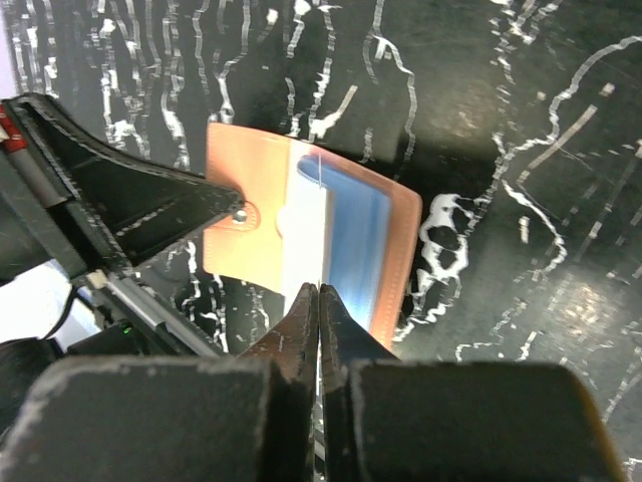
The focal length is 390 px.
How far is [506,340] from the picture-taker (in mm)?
181

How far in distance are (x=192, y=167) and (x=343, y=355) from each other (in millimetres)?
249

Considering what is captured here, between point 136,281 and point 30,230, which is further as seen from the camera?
point 136,281

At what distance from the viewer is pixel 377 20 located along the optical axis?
17.5 centimetres

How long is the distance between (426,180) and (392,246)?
3.5 cm

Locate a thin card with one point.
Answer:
(306, 242)

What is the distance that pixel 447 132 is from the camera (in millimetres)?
170

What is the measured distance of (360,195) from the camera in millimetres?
181

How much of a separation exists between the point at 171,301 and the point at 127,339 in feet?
0.271

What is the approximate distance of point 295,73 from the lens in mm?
211

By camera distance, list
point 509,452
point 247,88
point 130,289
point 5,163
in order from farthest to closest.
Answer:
1. point 130,289
2. point 247,88
3. point 5,163
4. point 509,452

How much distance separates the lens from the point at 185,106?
27.7cm

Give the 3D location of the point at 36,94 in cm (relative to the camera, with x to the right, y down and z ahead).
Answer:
(-13.5, -7.0, 18.2)

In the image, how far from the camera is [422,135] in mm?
178

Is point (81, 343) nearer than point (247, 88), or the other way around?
point (247, 88)

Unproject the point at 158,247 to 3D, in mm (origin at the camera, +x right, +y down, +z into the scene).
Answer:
(-97, 1, 229)

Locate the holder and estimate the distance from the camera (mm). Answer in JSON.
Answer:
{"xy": [252, 201], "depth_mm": 247}

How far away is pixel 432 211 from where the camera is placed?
0.609 feet

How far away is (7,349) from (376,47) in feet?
1.276
